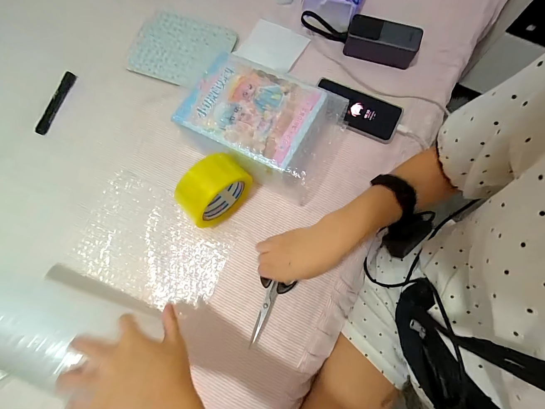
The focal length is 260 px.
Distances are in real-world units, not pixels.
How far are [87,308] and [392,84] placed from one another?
62.5 cm

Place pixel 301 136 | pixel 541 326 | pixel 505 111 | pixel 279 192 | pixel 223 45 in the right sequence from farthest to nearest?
pixel 223 45, pixel 279 192, pixel 301 136, pixel 505 111, pixel 541 326

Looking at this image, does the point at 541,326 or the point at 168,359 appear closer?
the point at 541,326

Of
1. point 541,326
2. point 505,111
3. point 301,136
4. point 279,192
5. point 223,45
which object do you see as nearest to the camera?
point 541,326

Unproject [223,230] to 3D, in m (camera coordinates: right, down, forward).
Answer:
(-0.081, 0.042, 0.433)

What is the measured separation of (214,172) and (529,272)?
33.3cm

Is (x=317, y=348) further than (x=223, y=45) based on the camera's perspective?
No

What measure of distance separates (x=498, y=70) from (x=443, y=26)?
16.27 inches

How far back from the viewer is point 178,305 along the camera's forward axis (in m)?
0.40

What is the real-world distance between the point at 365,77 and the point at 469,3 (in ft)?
1.12

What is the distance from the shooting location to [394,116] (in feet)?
1.53

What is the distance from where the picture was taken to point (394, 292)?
1.509ft

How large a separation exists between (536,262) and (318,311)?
0.28 meters

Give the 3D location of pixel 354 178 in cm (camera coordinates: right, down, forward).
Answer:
(14.3, -4.4, 45.4)

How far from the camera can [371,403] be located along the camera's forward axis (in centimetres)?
39.0

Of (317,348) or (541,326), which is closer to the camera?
(541,326)

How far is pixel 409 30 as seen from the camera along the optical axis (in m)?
0.48

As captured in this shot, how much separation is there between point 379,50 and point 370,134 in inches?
6.75

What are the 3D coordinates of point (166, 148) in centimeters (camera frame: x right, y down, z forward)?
(-19.6, -10.4, 48.5)

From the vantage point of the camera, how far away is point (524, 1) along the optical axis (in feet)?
2.11

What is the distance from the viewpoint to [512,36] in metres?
0.73

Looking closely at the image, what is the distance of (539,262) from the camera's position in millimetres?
185

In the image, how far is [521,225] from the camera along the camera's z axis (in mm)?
198
